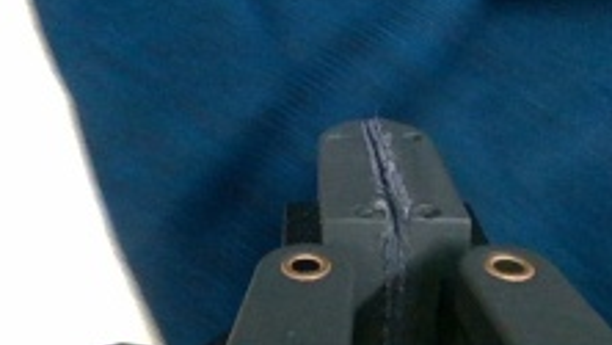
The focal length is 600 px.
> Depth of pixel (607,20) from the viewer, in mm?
179 mm.
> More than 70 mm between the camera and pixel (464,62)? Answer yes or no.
Yes.
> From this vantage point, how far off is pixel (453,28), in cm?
17.2 cm.
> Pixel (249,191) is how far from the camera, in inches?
6.4 in.
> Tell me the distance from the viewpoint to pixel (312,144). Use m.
0.164 m.
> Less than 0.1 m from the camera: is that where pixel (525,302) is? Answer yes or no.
Yes.
